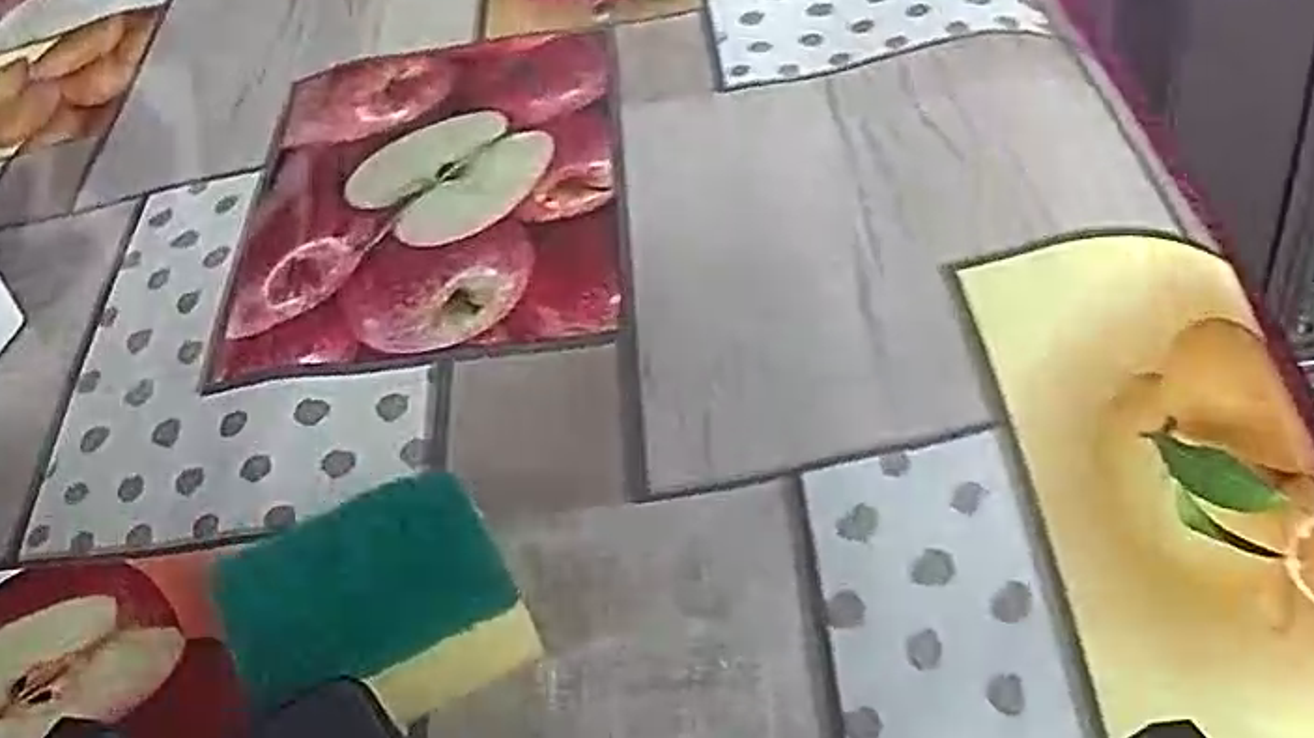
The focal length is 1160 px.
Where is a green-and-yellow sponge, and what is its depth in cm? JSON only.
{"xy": [384, 591], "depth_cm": 22.3}
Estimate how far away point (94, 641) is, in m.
0.26
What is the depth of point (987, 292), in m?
0.28
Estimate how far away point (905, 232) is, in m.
0.31
